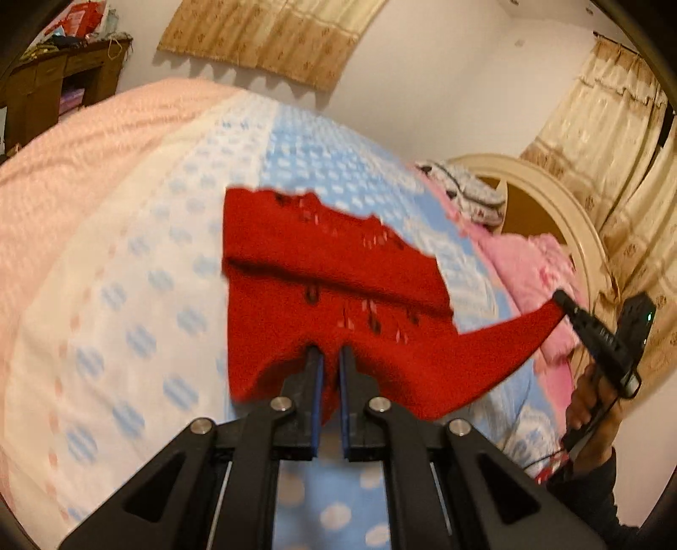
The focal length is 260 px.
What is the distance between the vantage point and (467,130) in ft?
5.08

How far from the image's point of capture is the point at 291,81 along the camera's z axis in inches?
60.88

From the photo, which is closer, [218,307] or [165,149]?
[218,307]

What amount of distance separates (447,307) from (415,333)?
10.8 centimetres

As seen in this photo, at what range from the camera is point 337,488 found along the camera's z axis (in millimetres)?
177

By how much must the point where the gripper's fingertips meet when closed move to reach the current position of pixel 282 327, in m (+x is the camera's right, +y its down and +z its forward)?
(-0.048, 0.005, 0.124)

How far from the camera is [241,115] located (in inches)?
25.19

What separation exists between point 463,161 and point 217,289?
192.4cm

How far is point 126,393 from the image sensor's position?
0.14 metres

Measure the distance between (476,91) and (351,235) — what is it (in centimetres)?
222.0

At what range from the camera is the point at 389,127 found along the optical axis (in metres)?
1.96

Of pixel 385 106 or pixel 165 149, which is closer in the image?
pixel 165 149

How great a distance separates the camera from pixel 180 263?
248mm

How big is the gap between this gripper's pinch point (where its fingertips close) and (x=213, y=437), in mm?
79

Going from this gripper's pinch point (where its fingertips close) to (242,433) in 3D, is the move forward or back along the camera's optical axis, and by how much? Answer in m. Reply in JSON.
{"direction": "back", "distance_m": 0.070}

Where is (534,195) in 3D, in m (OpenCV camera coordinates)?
(1.134, -0.518, 1.043)

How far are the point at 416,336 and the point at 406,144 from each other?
7.667ft

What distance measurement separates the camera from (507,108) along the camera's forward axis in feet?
3.88

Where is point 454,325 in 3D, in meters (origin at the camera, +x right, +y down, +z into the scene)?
(0.212, 0.063, 0.405)

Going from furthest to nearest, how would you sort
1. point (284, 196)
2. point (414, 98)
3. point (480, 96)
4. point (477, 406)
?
point (414, 98)
point (480, 96)
point (284, 196)
point (477, 406)

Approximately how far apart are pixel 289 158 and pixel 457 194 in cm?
105.3

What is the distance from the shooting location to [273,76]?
148.5 centimetres

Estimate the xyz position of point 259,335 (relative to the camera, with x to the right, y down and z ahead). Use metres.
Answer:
(-0.068, 0.044, 0.236)

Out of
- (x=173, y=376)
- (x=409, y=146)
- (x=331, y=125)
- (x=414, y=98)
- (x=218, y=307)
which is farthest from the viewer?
(x=409, y=146)

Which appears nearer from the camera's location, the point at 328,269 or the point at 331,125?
the point at 328,269

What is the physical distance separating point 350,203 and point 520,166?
1.36 metres

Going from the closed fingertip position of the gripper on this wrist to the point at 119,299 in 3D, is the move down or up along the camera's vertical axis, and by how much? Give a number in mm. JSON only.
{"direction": "up", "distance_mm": 24}
